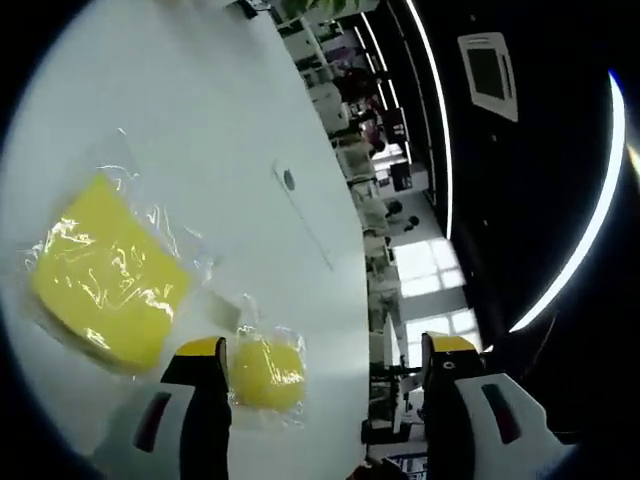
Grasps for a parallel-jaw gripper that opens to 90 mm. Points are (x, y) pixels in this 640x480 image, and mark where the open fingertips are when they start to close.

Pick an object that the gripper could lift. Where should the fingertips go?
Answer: [[260, 412], [267, 337]]

